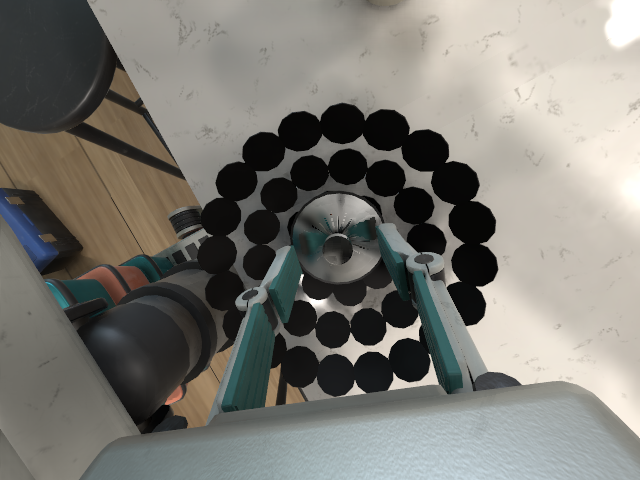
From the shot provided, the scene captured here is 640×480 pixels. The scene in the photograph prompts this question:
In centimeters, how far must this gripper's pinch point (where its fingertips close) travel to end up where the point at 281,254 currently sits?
3.9

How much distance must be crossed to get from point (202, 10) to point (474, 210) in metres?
0.271

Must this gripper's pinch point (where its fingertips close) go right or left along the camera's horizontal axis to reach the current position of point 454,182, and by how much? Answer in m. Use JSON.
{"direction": "right", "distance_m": 0.074}

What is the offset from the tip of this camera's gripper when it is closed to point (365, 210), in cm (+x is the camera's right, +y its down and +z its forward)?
(2.4, -3.8, 2.7)

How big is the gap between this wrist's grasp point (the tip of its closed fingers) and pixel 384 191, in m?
0.068

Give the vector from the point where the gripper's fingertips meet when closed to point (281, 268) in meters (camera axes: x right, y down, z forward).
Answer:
(-0.036, 0.003, -0.016)

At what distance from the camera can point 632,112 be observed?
7.58 inches

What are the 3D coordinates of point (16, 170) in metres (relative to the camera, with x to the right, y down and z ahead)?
(-1.541, -0.353, 1.281)

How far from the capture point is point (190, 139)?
0.765 ft

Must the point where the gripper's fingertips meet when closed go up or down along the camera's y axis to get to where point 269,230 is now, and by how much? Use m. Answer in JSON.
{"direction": "up", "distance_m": 0.022}

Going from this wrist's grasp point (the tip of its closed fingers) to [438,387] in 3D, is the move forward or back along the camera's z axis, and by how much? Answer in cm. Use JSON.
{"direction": "back", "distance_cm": 11.9}

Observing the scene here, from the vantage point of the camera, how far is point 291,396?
1307mm

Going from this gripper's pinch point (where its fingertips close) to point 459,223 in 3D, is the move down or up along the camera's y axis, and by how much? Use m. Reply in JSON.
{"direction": "up", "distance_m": 0.026}

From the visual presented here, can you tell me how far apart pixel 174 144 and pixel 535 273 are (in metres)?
0.344

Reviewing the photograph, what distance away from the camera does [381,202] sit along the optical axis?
223 millimetres

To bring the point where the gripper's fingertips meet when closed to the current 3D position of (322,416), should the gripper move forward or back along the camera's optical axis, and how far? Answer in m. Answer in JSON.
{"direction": "back", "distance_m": 0.124}

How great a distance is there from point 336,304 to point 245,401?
16.3cm

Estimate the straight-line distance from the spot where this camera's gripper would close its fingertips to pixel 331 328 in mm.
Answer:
72

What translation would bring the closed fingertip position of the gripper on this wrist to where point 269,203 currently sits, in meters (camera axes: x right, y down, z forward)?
(-0.052, -0.043, 0.028)

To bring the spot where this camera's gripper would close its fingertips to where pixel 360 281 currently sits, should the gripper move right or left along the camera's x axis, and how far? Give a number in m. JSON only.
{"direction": "right", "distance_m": 0.023}
